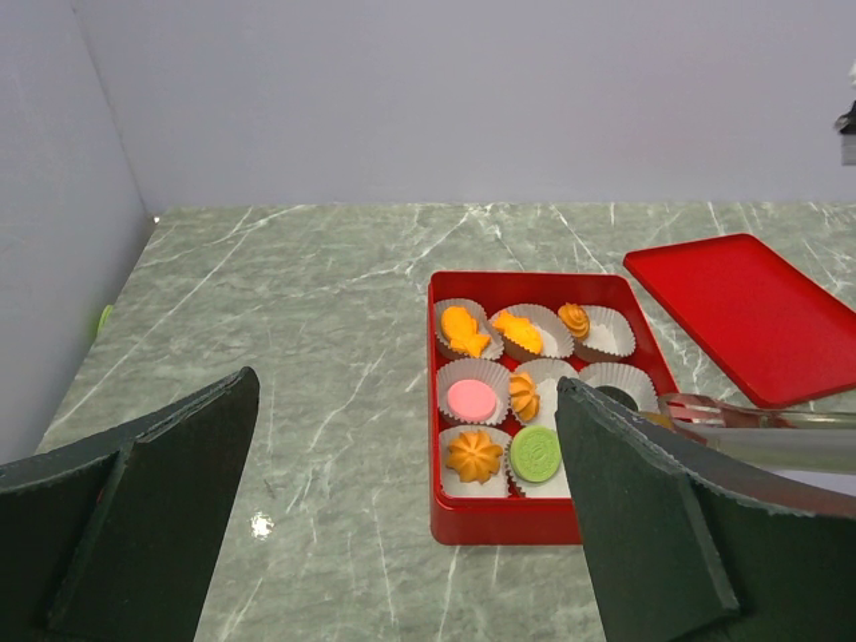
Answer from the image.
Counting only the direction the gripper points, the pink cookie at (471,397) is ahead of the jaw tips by 169 millimetres.
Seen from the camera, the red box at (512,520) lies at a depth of 359 millimetres.
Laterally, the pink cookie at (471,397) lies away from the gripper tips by 44 millimetres to the right.
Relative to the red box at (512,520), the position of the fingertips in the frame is higher.
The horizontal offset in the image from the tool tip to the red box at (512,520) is 65 millimetres to the right.
